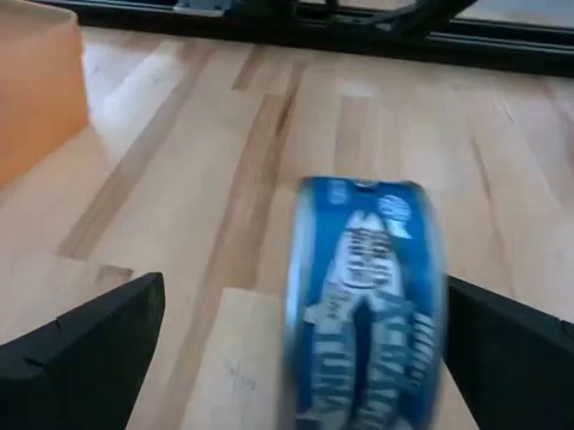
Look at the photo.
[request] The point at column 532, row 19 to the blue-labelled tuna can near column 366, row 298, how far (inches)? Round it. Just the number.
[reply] 19
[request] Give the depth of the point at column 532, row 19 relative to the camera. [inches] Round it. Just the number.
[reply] 17
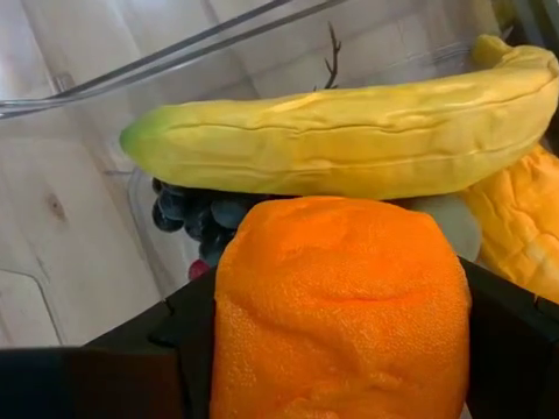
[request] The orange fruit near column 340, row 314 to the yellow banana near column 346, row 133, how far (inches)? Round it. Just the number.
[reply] 3
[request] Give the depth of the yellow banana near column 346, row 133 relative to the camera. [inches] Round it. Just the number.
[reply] 5
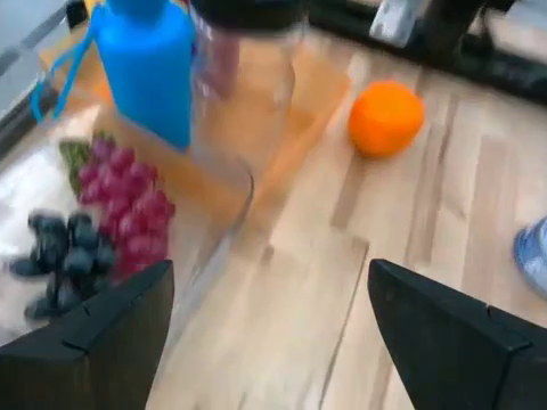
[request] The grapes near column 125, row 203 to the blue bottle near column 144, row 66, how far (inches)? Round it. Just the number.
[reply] 4
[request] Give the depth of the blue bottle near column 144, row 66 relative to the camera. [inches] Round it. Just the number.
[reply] 10
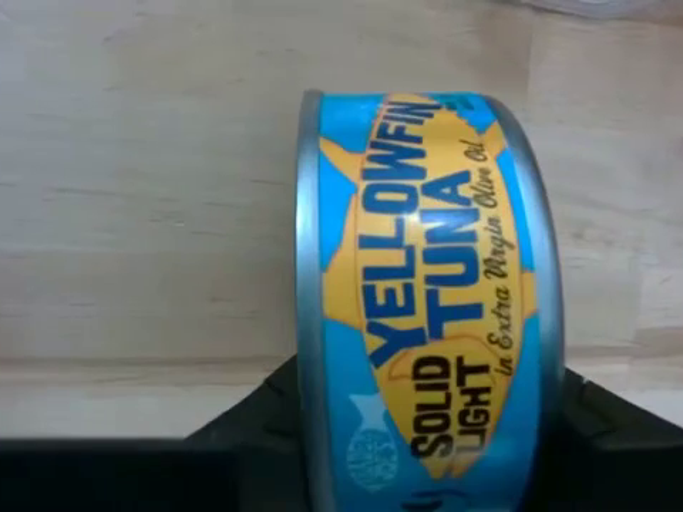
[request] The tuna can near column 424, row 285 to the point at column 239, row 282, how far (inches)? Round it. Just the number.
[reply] 3
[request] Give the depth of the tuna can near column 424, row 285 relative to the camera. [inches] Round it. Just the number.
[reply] 2
